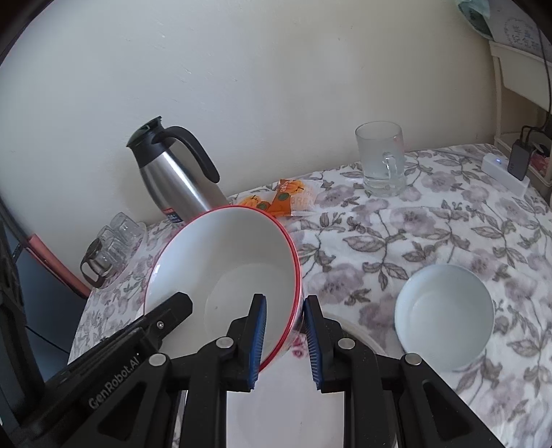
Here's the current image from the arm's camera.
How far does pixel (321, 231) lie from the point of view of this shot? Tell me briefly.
Pixel (321, 231) sits about 34.6 cm away.

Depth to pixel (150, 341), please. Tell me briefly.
Roughly 8.6 cm from the viewpoint.

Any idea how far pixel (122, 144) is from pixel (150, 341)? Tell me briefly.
Roughly 61.1 cm.

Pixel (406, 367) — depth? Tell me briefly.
It's roughly 5.5 cm from the lens.

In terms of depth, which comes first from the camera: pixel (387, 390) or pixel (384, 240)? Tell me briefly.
Pixel (387, 390) is nearer.

